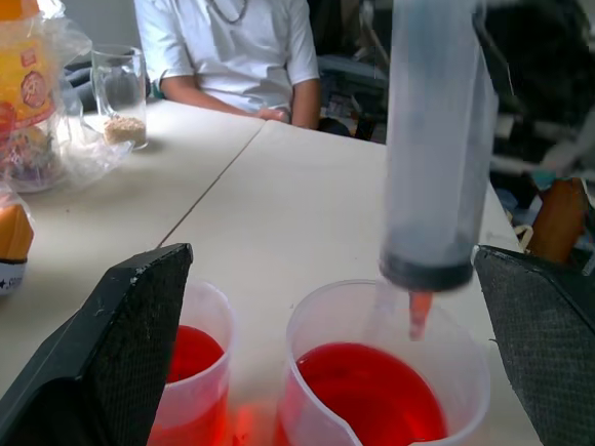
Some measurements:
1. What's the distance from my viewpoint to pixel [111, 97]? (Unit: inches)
In camera coordinates, pixel [111, 97] has a depth of 20.0 inches.
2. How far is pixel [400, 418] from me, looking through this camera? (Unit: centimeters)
From the viewpoint of this photo, pixel [400, 418] is 22.5 centimeters away.
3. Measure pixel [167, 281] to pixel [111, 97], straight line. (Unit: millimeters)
Pixel [167, 281] and pixel [111, 97] sit about 502 millimeters from each other.
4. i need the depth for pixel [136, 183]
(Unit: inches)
Along the camera's viewing axis, pixel [136, 183] is 18.6 inches out.
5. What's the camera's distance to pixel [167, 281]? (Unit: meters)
The range from the camera to pixel [167, 281] is 0.085 meters.
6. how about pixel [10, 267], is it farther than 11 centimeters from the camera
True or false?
true
